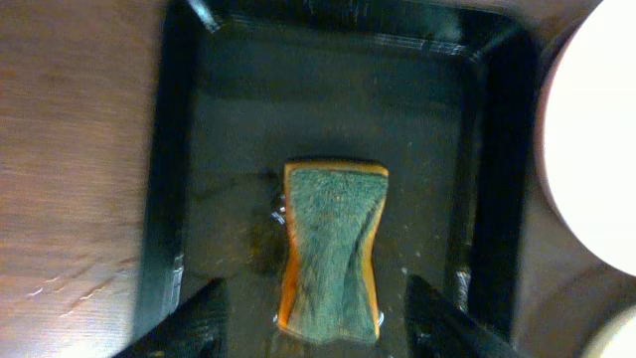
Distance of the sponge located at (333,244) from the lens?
~167 mm
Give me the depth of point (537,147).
~186 mm
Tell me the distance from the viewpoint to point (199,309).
~77 mm
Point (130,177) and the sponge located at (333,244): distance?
~126 mm
